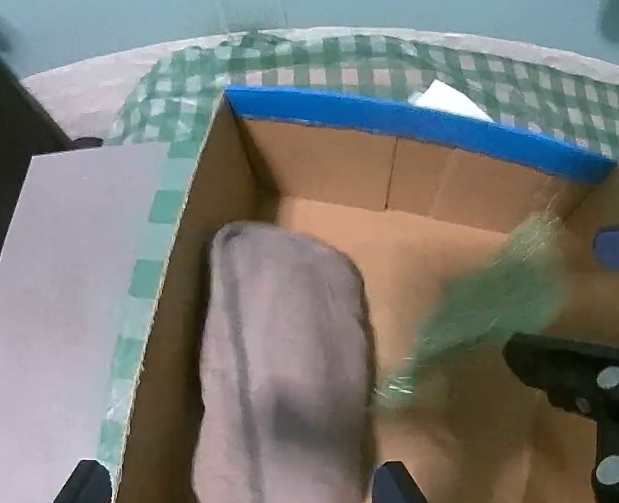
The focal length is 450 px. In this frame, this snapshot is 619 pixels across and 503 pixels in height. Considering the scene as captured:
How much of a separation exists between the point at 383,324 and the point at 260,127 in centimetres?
14.6

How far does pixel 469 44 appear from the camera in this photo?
2.643 feet

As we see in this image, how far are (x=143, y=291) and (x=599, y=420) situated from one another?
293 millimetres

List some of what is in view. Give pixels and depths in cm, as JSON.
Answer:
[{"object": "box", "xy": [418, 129], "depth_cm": 23.7}, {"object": "grey cloth", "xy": [286, 411], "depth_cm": 21.6}]

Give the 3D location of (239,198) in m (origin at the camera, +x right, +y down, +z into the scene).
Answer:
(-0.044, -0.035, 0.288)

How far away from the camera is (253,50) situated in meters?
0.81

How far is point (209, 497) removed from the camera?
0.20 meters

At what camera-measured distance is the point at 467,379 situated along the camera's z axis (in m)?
0.27

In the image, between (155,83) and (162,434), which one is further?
(155,83)

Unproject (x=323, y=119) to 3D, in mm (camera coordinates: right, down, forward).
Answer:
(10, -74, 246)

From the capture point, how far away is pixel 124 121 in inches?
32.32

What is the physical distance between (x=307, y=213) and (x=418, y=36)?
2.207 ft

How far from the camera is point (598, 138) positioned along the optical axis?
30.14 inches

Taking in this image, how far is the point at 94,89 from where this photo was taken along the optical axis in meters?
0.92

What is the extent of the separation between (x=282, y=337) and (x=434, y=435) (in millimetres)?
120

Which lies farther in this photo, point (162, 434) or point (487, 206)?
point (487, 206)

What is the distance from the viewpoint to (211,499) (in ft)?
0.64

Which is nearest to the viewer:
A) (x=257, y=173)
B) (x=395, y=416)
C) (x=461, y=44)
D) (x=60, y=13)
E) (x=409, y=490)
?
(x=409, y=490)
